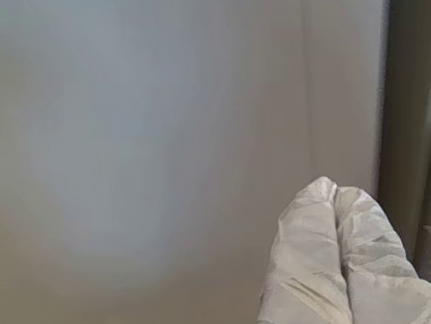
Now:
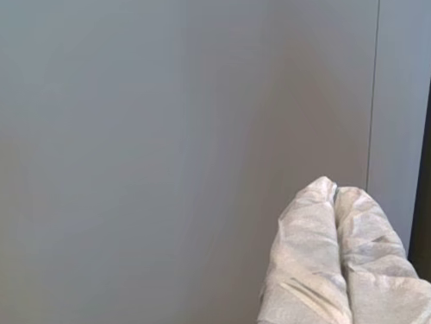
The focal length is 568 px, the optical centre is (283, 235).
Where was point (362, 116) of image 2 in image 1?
[304, 186]
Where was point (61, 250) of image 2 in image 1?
out of view
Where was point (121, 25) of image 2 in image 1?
[20, 188]
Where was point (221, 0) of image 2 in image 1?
[127, 137]
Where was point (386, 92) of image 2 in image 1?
[328, 159]
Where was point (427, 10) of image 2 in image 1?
[365, 79]
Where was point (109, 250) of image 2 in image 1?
out of view
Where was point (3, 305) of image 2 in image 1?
out of view
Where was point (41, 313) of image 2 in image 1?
out of view
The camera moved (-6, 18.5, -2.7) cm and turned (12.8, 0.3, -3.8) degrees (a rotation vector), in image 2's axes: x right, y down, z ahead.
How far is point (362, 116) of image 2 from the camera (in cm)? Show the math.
In image 1: (304, 186)
Lens distortion: small
Corrected for the turn = (304, 186) rotated by (-12.8, -0.3, 3.8) degrees = (300, 315)
Shift in y = 315 - 116 = 199 px
Pixels from centre = 315 - 235 = 80 px
Depth = (focal length * move down - pixels from centre * move ahead) / shift = (568 * 18.5 - 80 * (-2.7)) / 199 = (10508 - (-216)) / 199 = 10724 / 199 = 53.9 cm
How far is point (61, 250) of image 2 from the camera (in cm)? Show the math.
In image 1: out of view, so can't triangulate
Depth ≈ 46.4 cm
